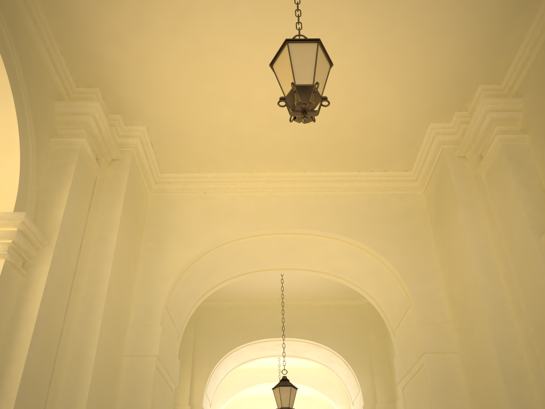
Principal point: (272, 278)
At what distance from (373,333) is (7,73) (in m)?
8.90

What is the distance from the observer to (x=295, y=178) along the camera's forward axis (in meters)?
7.54

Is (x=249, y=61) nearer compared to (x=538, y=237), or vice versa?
(x=538, y=237)

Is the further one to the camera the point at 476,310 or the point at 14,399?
the point at 476,310

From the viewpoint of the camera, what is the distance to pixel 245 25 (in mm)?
5377

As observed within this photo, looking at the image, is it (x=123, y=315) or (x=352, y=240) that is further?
(x=352, y=240)

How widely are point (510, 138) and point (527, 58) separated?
976 mm

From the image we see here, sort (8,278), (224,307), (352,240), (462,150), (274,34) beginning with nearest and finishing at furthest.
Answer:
(8,278) → (274,34) → (462,150) → (352,240) → (224,307)

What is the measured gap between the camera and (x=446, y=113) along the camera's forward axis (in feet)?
21.4

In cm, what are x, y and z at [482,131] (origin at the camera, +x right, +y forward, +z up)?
(271, 602, 191)

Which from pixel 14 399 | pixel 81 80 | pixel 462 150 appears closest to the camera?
pixel 14 399

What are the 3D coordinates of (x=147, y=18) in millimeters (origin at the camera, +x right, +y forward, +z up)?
(-1417, 5293, 2951)

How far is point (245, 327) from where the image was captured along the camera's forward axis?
11.3 m

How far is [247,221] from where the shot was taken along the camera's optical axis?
7317mm

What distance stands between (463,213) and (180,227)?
13.4 feet

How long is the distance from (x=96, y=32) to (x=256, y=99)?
207cm

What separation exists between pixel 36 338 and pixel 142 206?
314 cm

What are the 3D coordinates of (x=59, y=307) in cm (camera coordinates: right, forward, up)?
(-232, 507, -31)

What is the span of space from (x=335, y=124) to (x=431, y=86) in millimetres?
1351

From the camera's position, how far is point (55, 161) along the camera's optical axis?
5.57 meters

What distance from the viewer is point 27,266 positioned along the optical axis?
16.0 ft

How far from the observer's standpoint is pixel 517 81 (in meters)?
5.93

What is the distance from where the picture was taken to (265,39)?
5.53 metres
